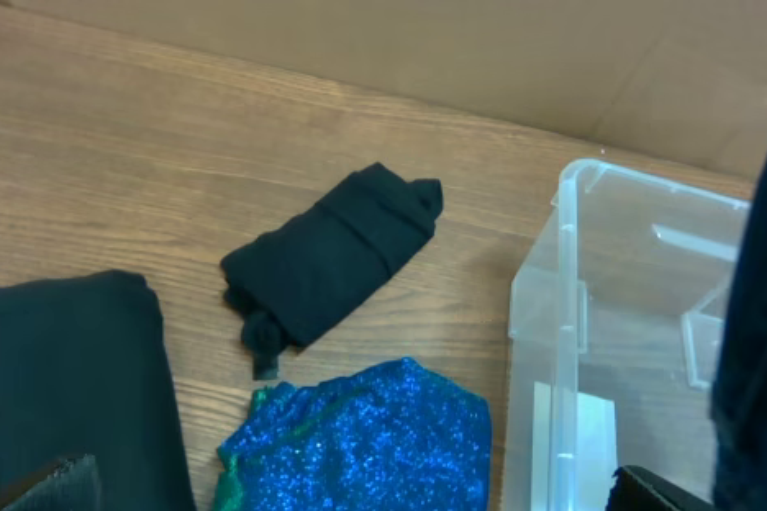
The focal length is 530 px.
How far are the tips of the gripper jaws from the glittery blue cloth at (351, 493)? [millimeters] 241 mm
